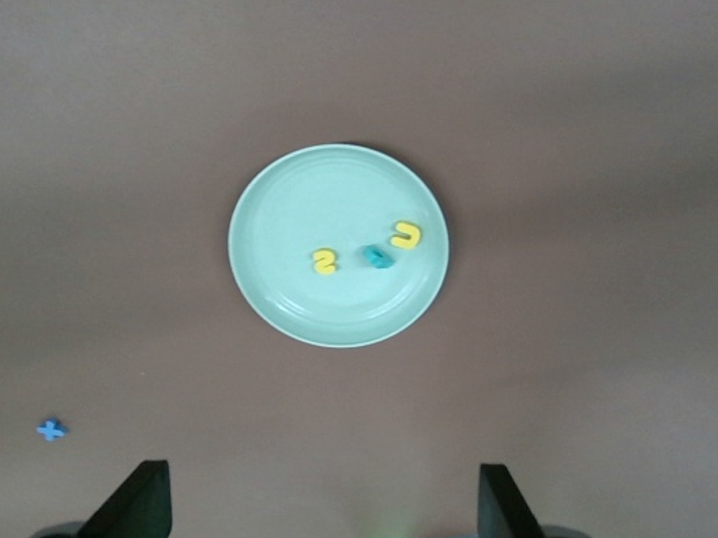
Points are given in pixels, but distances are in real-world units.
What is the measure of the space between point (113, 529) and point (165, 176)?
410mm

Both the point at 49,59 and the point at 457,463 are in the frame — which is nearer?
the point at 49,59

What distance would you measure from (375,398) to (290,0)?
1.292ft

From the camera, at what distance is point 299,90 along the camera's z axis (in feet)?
1.462

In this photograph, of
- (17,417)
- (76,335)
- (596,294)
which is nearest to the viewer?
(596,294)

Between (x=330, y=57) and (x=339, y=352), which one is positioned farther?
(x=339, y=352)

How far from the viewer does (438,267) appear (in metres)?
0.485

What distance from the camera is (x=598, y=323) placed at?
0.528 m

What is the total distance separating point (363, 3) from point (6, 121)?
0.325m

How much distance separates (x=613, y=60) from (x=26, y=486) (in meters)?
0.793

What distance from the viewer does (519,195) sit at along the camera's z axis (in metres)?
0.477

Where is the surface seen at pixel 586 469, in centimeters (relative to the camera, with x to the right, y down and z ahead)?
(26.9, 23.7, 60.9)

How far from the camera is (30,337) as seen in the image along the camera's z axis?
21.88 inches

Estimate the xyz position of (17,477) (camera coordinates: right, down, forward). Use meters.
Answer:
(-0.422, 0.257, 0.641)

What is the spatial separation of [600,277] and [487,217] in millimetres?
130

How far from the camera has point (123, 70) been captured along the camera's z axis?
44.3cm

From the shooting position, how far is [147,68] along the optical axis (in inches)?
17.40

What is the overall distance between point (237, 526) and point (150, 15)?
1.926ft

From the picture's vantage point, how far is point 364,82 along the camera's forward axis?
1.448ft

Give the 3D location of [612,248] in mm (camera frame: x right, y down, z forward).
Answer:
(240, -19, 495)

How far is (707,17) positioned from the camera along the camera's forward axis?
0.413 meters

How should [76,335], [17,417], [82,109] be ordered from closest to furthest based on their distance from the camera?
[82,109], [76,335], [17,417]

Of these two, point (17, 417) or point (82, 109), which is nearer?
point (82, 109)
